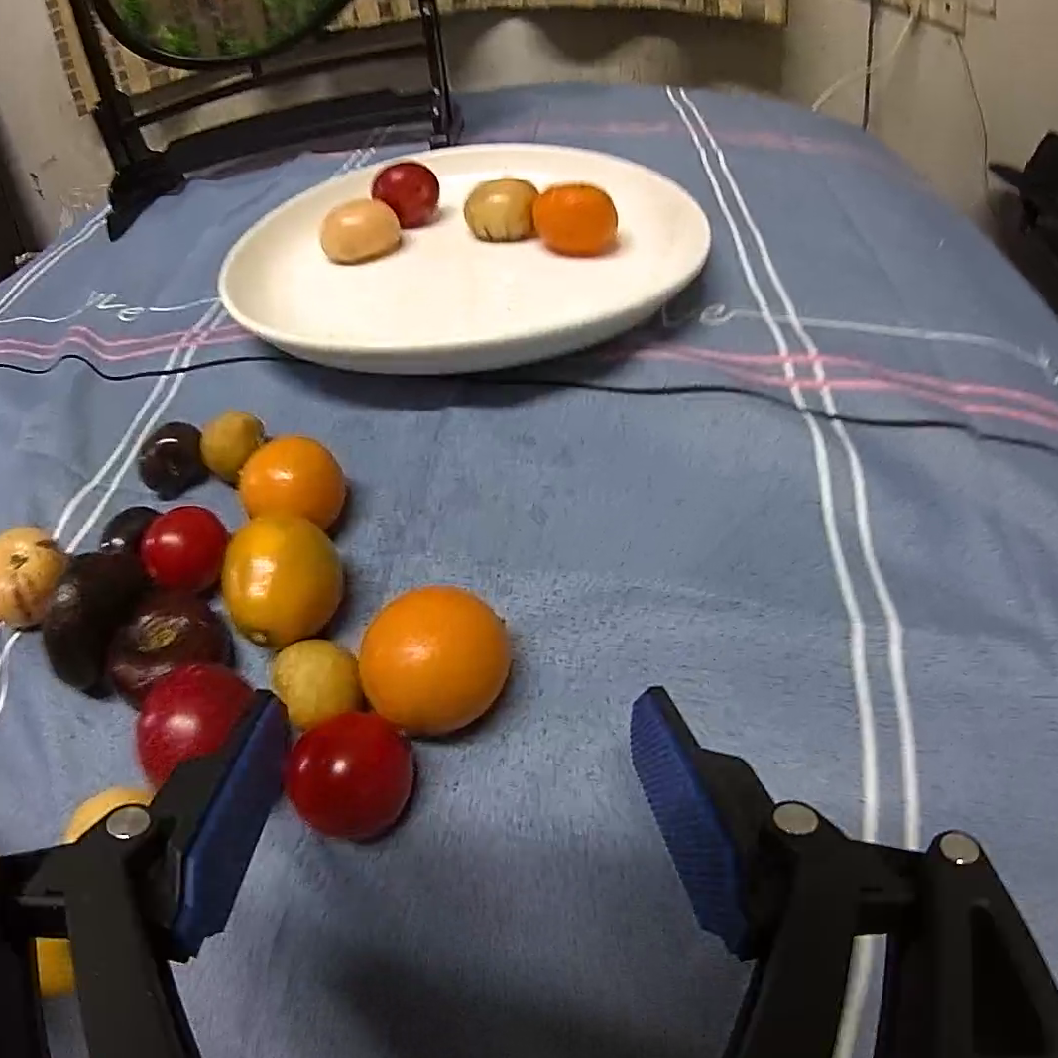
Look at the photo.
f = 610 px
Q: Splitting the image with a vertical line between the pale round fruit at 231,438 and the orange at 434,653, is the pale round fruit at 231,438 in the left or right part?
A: left
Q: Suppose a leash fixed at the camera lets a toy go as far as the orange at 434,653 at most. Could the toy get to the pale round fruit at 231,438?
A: no
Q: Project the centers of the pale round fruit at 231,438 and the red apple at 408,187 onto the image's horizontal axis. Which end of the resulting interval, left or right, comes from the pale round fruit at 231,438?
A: left
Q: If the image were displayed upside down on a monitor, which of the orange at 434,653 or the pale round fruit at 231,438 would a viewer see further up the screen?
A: the orange
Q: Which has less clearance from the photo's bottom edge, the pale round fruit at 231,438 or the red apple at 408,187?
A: the pale round fruit
